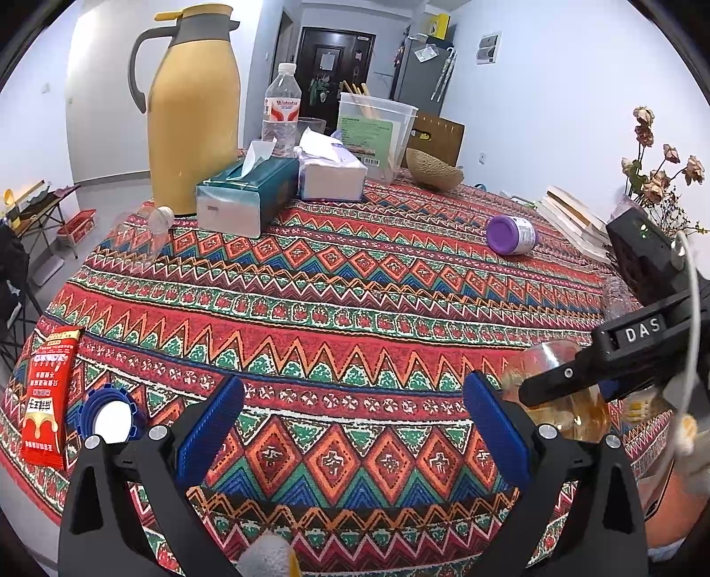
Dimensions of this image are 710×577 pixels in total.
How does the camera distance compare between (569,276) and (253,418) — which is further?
(569,276)

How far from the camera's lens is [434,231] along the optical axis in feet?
1.30

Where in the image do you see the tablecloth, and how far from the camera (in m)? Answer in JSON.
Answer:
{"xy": [337, 284], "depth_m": 0.263}

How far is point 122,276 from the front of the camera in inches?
8.45

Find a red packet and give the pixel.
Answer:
(46, 395)

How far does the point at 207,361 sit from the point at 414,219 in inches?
14.09

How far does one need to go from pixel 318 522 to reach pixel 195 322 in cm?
17.4

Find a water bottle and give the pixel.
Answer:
(282, 116)

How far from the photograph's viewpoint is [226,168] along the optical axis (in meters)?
0.30

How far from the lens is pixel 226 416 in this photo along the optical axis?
3.63 inches

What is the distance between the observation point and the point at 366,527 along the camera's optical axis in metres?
0.11

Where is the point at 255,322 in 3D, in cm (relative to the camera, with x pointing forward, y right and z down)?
(21.2, -7.8, 1.9)

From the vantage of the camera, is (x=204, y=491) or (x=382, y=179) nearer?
(x=204, y=491)

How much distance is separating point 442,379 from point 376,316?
80 millimetres

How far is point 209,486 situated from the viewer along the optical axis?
114 mm

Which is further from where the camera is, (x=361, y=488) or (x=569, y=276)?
(x=569, y=276)

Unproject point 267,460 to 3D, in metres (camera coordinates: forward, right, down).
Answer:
(0.136, -0.050, 0.096)

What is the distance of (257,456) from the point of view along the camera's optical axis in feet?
0.45

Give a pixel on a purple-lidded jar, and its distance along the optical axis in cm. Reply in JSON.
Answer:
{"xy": [510, 235], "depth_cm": 35.3}

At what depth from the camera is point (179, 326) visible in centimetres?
19.1

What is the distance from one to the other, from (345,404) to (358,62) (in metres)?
4.96

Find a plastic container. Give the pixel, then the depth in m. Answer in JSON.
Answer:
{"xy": [376, 133], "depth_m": 0.453}

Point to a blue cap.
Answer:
[110,416]
